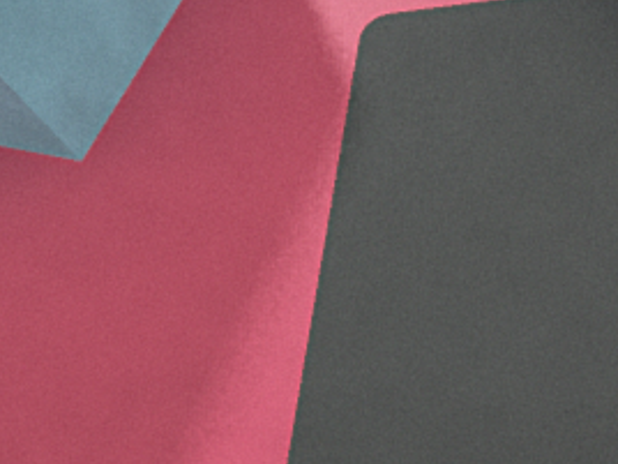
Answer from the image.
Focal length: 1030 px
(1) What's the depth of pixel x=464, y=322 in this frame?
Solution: approx. 28.0 cm
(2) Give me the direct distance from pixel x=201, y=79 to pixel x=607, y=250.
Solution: approx. 16.3 cm
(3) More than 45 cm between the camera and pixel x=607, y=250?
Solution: no
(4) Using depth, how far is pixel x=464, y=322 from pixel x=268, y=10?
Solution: approx. 15.4 cm
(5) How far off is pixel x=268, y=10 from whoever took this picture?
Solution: approx. 37.7 cm
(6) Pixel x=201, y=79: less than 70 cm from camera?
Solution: yes
